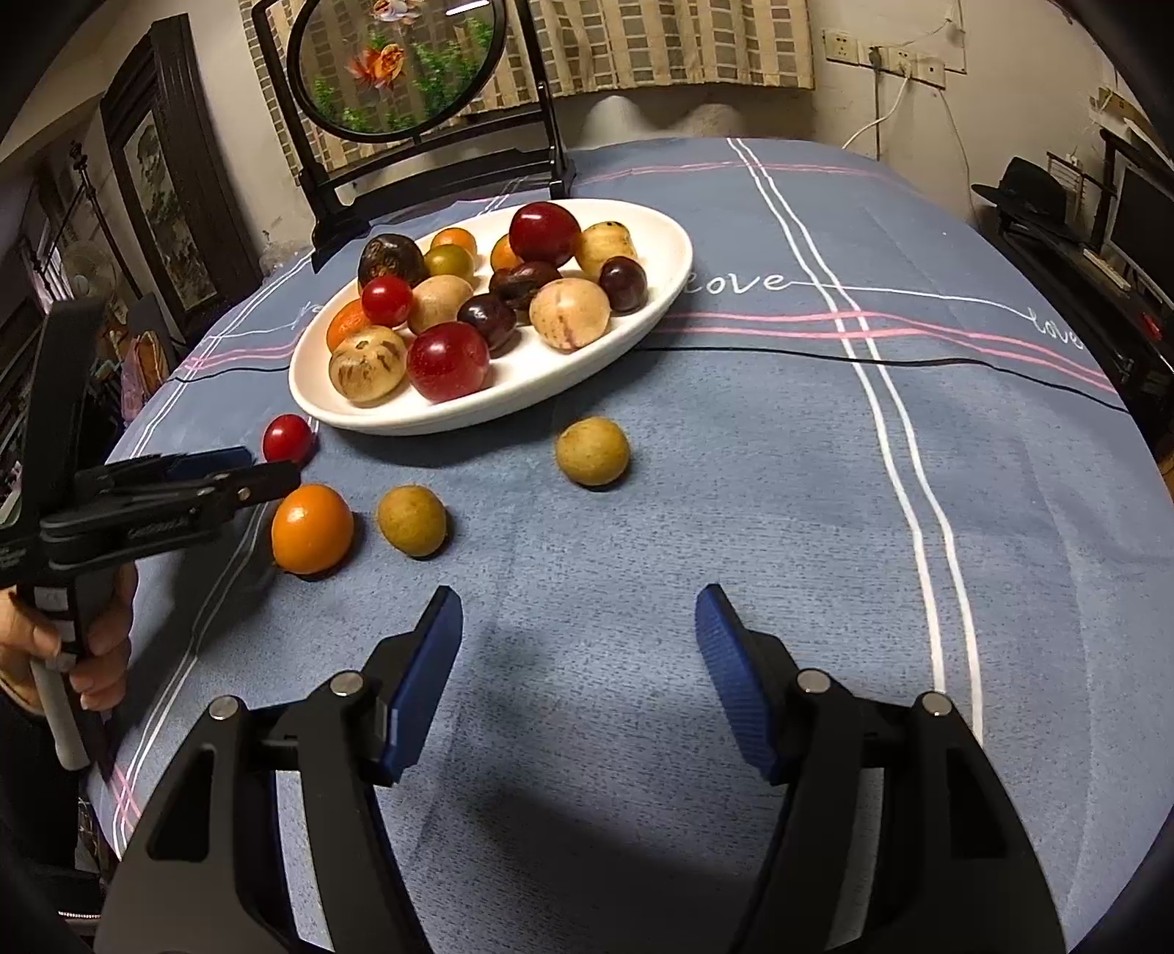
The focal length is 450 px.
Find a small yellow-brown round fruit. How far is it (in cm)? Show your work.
Location: (593, 452)
Endpoints: (559, 466), (626, 439)
Size in the image = √((626 − 559)² + (466 − 439)²) = 72 px
Physical size ≈ 2.7 cm
Distance from the camera = focal length × physical size ÷ size in the image = 450 × 2.7 ÷ 72 = 16.9 cm
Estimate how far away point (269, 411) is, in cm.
26.4
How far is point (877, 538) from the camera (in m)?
0.13
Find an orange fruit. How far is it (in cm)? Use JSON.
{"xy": [312, 531], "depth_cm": 15.0}
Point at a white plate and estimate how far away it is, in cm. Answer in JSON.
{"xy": [552, 369], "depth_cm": 16.6}
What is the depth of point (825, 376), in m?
0.18
